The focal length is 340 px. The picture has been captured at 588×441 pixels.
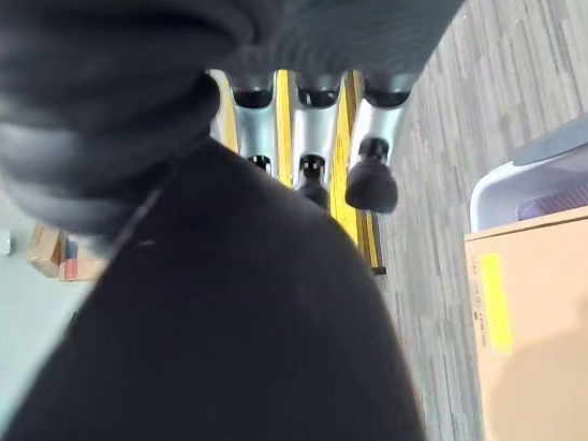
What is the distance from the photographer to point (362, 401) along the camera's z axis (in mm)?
62

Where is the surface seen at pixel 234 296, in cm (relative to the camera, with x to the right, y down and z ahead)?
(-1.2, 1.5, 6.5)

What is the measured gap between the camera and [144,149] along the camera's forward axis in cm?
6.0

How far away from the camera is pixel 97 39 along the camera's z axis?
4.9 centimetres

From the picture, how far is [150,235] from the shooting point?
0.215 ft

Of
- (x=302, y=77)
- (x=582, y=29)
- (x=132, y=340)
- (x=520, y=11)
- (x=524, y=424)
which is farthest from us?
(x=520, y=11)

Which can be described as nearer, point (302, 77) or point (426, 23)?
point (426, 23)

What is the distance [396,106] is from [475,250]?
419 mm

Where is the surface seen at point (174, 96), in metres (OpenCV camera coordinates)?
(-0.021, -0.022, 0.059)

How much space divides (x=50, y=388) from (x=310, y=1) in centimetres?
8.9

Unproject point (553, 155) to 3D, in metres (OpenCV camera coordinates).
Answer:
(0.295, -0.075, 0.412)

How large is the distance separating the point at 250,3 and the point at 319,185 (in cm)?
8.4

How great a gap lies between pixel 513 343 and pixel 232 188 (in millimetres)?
466

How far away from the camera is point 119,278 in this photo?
61mm

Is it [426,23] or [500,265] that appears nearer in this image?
[426,23]

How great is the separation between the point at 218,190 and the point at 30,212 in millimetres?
36

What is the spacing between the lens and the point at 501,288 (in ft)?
1.44

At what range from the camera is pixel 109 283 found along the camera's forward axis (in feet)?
0.20

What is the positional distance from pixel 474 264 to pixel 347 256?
46.5 centimetres

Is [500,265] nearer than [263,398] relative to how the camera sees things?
No

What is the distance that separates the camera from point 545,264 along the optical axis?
0.38 meters

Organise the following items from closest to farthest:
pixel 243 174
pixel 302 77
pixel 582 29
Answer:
pixel 243 174
pixel 302 77
pixel 582 29

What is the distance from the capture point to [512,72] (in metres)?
1.07
